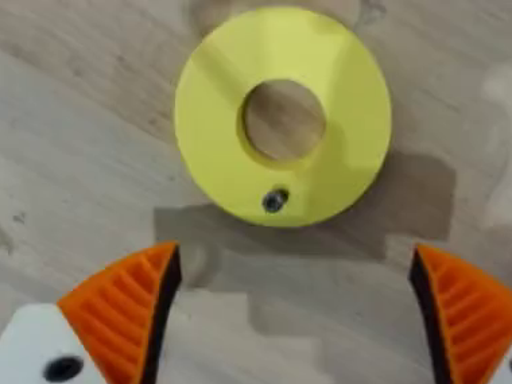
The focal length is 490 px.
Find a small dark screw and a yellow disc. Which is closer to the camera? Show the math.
Small dark screw: pixel (275, 200), depth ≈ 21.2 cm
Yellow disc: pixel (282, 42), depth ≈ 19.2 cm
Comparison: 19.2 < 21.2
Closer to the camera: yellow disc
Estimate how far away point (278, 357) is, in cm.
26.7
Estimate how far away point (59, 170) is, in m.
0.23
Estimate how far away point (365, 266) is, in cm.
24.2
